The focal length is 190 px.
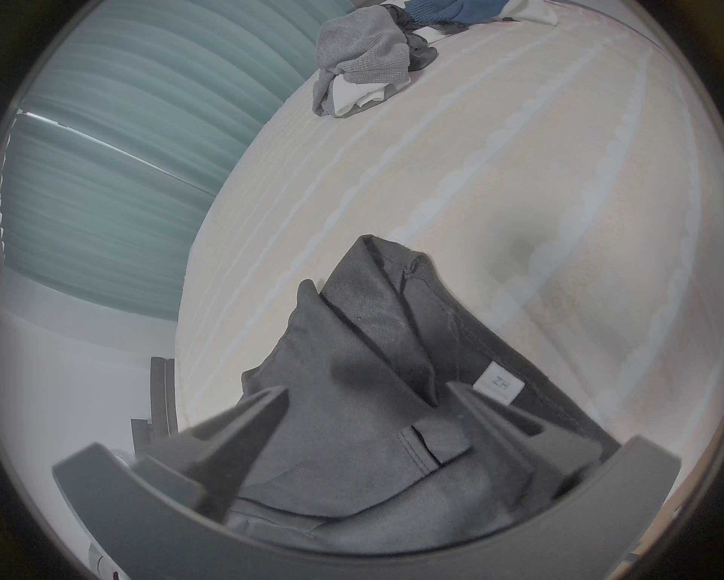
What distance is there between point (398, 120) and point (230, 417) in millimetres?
266

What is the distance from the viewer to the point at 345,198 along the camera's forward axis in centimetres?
17.6

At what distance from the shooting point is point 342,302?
0.137 m

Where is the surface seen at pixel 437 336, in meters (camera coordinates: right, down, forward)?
(0.040, 0.024, 0.097)

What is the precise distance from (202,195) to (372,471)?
5.443ft

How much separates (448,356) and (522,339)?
3.9cm

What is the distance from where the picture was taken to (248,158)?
0.621 meters

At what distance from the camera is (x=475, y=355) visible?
0.087 meters

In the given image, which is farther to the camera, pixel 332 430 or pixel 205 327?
pixel 205 327

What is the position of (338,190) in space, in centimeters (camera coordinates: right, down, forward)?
(-2.3, -10.1, 18.6)

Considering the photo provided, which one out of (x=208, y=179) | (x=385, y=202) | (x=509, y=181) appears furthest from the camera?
(x=208, y=179)

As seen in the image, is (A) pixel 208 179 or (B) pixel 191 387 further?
(A) pixel 208 179

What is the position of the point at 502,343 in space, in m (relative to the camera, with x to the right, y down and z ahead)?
(0.070, 0.026, 0.082)

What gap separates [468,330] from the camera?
9.2 cm

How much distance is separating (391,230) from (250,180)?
506 mm

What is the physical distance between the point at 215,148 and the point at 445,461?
5.202 feet

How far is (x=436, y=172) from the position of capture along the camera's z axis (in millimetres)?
126

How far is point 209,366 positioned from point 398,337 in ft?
1.287

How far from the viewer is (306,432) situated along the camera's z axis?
122 millimetres

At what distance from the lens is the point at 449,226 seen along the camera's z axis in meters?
0.113

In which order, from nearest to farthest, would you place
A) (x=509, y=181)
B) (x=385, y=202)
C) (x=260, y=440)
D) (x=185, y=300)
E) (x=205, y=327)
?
1. (x=260, y=440)
2. (x=509, y=181)
3. (x=385, y=202)
4. (x=205, y=327)
5. (x=185, y=300)

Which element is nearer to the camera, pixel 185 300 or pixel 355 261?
pixel 355 261

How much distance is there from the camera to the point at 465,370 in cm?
8.7
